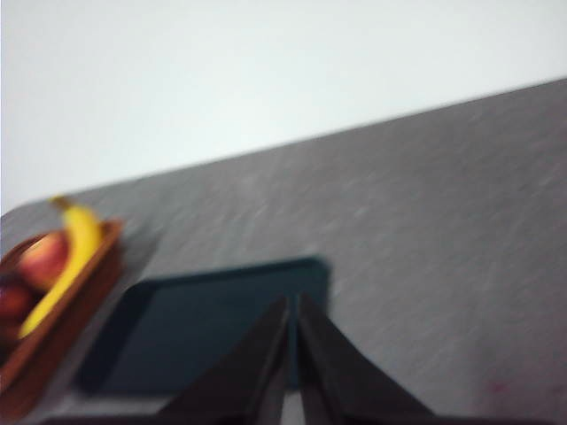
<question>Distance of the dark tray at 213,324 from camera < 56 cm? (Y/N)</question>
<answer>Y.</answer>
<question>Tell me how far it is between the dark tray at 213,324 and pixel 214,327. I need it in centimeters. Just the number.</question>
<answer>0.5</answer>
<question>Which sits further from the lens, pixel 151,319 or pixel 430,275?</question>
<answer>pixel 151,319</answer>
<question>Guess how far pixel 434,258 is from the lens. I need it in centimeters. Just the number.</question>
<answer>40.1</answer>
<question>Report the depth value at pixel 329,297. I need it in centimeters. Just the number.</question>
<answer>40.3</answer>
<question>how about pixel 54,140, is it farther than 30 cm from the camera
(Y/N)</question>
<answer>Y.</answer>
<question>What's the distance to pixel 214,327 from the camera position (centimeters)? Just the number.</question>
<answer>41.4</answer>
